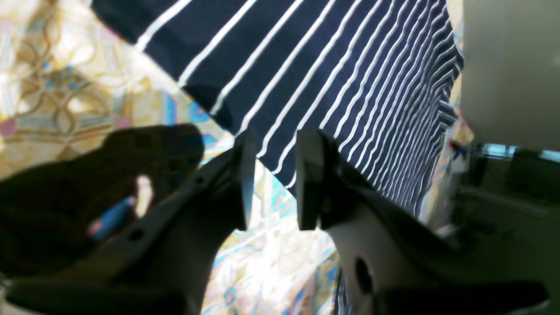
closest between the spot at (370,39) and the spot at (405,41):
the spot at (370,39)
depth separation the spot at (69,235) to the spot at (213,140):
49 millimeters
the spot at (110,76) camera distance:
123 millimeters
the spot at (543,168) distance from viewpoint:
1199 millimeters
